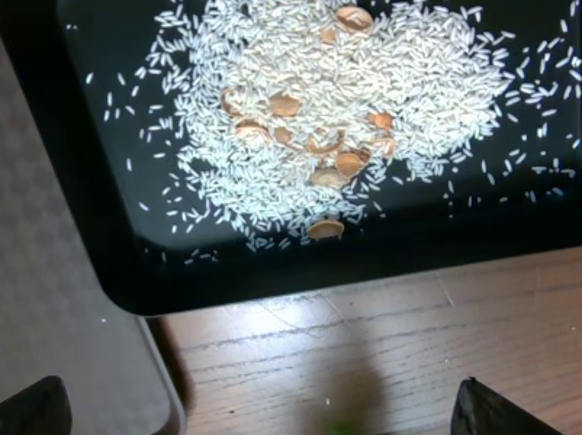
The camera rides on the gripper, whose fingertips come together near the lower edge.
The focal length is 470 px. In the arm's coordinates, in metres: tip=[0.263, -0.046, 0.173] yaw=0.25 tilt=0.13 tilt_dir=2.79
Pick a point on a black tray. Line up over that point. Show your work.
Black tray: pixel (415, 241)
Where the gripper would land: (292, 197)
Gap right in the picture: about 0.069 m
Gap up in the picture: about -0.021 m
Picture right, in the arm's axes = (cos(yaw), sin(yaw)) = (cos(0.25), sin(0.25)) = (0.969, 0.247)
Picture up, in the arm's axes = (-sin(yaw), cos(yaw)) = (-0.247, 0.969)
Move = gap right * picture right + gap up * picture up = 0.069 * (0.969, 0.247) + (-0.021) * (-0.247, 0.969) = (0.072, -0.003) m
New position = tip + move = (0.263, -0.046) + (0.072, -0.003) = (0.335, -0.049) m
Length of the move = sqrt(0.072^2 + (-0.003)^2) = 0.072 m
Lined up before moving (within 0.02 m)? 0.072 >= 0.02, so no
